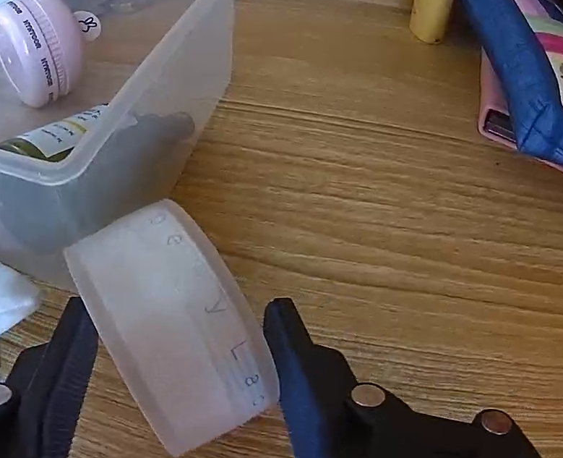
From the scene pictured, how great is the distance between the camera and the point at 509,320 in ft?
0.531

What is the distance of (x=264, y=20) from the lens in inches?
11.57

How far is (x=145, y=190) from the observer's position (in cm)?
15.3

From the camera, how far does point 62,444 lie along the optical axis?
0.235 feet

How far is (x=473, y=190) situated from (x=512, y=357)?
84 millimetres

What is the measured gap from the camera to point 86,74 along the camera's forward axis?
23.8 centimetres

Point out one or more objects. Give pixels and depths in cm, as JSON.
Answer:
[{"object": "frosted jar", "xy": [176, 326], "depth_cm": 8.9}, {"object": "bottle", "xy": [58, 139], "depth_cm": 13.1}, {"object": "desk", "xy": [402, 226], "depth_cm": 18.7}]

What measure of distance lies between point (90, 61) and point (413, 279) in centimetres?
22.4

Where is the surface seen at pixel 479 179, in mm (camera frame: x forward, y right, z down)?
(209, 101, -23)

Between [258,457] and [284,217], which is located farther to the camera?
[284,217]

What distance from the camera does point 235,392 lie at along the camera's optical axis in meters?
0.092

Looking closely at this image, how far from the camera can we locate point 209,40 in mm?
172

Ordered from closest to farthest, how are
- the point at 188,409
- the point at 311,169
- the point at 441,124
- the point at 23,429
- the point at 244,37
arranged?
the point at 23,429 → the point at 188,409 → the point at 311,169 → the point at 441,124 → the point at 244,37

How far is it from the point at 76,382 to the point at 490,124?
0.758ft

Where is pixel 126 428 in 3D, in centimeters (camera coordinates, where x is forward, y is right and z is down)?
(12.5, -4.6, 6.4)

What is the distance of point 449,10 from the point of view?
0.874 feet

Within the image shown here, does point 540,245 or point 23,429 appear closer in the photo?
point 23,429

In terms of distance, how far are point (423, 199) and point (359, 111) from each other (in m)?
0.065
